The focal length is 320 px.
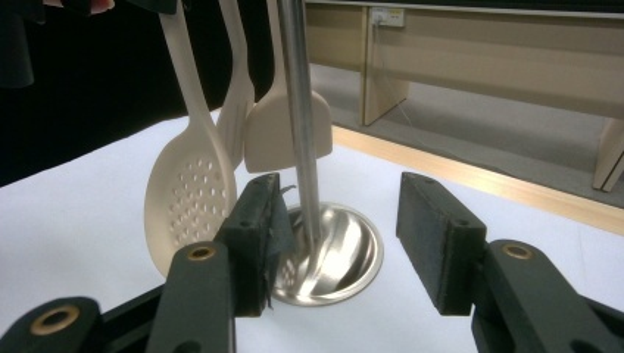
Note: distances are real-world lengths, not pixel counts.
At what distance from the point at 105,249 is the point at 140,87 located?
675 mm

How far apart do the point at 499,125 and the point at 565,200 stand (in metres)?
1.72

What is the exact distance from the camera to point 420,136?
1.86 meters

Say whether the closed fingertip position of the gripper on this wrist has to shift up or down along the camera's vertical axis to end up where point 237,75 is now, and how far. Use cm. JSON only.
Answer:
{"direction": "up", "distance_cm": 8.4}

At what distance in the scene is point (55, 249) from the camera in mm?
363

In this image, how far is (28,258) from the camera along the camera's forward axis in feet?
1.16

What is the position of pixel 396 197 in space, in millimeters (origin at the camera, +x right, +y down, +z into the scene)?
(108, 27, 406)

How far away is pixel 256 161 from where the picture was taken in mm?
306

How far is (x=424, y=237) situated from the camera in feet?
0.28

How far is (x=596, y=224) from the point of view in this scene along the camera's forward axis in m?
0.38

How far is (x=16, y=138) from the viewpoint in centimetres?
71.0

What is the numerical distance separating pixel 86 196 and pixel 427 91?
7.565 ft

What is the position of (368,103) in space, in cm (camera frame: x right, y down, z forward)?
(32.8, -41.9, 184.1)

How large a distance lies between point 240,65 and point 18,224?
380mm

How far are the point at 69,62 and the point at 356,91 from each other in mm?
1791

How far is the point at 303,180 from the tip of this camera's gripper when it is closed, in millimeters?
177

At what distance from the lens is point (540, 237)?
0.34 m

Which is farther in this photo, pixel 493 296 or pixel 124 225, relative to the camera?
pixel 124 225

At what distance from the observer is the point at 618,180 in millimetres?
1421

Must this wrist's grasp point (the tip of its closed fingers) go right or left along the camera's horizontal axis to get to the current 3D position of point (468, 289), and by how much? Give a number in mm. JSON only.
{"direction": "right", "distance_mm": 27}

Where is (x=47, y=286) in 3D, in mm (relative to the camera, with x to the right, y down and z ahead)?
(-268, 111, 323)

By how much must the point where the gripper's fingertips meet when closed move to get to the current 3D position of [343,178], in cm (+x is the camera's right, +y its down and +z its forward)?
(3.6, -0.4, 33.5)

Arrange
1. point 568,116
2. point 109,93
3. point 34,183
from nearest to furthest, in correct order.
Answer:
point 34,183, point 109,93, point 568,116

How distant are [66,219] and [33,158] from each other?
0.48m

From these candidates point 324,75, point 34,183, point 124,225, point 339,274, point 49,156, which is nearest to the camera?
point 339,274

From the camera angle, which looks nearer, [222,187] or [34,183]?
[222,187]

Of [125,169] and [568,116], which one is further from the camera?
[568,116]
